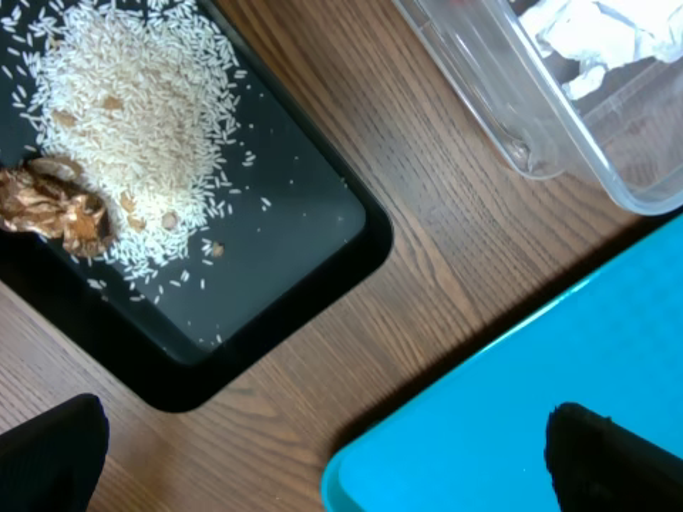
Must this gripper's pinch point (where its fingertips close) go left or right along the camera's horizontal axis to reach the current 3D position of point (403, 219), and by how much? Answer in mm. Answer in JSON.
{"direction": "right", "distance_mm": 42}

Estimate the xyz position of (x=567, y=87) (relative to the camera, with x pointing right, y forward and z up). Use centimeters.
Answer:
(12.5, 25.7, 9.3)

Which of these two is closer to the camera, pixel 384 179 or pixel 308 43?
pixel 308 43

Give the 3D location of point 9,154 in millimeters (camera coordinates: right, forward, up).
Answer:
(-192, 260, 59)

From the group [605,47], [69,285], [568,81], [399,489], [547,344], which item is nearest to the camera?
[605,47]

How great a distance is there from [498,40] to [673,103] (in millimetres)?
144

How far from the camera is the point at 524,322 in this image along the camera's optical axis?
32.0 centimetres

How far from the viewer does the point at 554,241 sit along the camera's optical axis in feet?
1.010

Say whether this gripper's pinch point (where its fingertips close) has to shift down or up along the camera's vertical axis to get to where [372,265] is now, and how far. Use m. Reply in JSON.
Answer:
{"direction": "up", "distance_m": 0.028}

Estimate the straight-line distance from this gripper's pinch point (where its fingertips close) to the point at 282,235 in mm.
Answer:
204

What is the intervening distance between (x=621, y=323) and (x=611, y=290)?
0.029m

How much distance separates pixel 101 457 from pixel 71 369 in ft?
0.861

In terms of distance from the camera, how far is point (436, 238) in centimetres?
30.1

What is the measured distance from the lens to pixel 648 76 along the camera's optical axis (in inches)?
10.65

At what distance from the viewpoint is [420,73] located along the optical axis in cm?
26.7

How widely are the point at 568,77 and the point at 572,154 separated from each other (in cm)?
4.2

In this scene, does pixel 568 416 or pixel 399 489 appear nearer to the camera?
pixel 568 416

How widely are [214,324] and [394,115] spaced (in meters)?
0.178

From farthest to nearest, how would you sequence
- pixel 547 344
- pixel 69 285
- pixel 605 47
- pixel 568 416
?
1. pixel 547 344
2. pixel 69 285
3. pixel 605 47
4. pixel 568 416

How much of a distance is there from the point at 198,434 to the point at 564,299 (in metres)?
0.280

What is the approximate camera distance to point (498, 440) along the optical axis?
1.172 ft

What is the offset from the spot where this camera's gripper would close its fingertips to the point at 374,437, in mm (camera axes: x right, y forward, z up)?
(28, 252, -103)

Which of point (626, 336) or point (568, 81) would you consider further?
point (626, 336)

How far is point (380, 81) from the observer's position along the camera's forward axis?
0.875 ft

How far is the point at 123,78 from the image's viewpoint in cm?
25.1

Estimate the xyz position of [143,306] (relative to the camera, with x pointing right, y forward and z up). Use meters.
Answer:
(-0.131, 0.301, -0.033)

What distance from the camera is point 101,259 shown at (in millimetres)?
286
